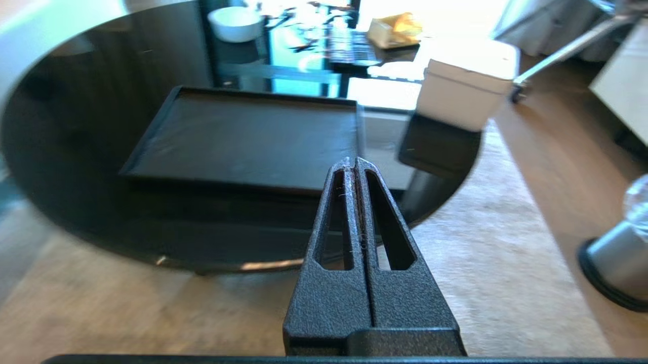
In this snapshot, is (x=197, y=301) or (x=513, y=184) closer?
(x=197, y=301)

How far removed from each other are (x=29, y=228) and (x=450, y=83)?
994mm

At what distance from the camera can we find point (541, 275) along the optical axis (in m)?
0.942

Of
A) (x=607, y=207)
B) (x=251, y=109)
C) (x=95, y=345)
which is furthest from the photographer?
(x=607, y=207)

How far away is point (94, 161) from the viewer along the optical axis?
0.496 metres

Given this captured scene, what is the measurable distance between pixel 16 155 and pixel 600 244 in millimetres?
1362

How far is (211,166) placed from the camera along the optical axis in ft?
1.644

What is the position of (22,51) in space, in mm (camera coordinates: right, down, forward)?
(-667, -308, 725)

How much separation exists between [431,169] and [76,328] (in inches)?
34.05

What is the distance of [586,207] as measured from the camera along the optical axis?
115.3cm

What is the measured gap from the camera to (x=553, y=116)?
1518mm

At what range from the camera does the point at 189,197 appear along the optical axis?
46.6 centimetres

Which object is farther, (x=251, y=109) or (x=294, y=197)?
(x=251, y=109)

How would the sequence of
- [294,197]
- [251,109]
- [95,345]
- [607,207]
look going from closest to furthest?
[294,197] < [251,109] < [95,345] < [607,207]

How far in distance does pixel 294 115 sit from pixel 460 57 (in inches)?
12.12

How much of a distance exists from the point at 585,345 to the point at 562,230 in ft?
1.197

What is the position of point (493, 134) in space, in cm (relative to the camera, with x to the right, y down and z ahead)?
(70.8, -23.8, 138.9)

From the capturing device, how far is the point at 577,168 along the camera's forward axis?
4.228 ft

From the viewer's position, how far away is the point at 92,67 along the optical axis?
65.6 cm

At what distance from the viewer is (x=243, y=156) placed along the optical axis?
1.706ft

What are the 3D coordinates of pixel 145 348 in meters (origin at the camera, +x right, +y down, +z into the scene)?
(-0.411, 0.360, 0.756)

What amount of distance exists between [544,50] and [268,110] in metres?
2.140

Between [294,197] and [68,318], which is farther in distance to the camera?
[68,318]
